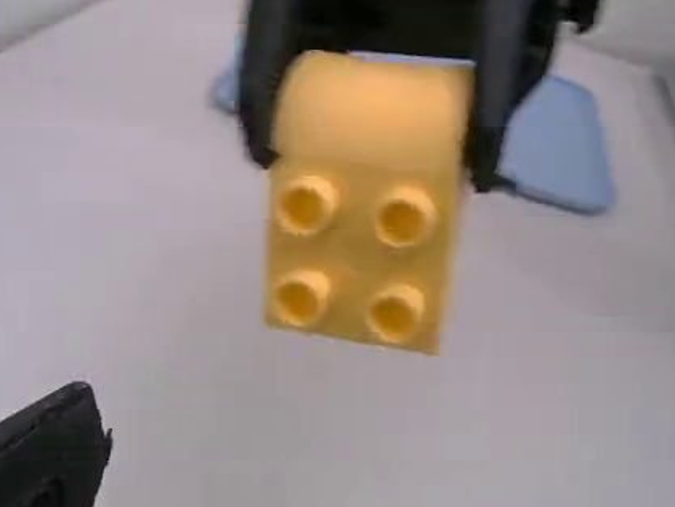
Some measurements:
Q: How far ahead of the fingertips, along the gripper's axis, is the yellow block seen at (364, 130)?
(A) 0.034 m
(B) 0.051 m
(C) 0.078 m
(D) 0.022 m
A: D
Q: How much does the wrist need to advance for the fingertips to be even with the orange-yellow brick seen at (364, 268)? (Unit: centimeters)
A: 1.4 cm
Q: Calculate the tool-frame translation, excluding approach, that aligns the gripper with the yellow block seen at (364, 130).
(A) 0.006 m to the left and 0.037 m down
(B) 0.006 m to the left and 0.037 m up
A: B
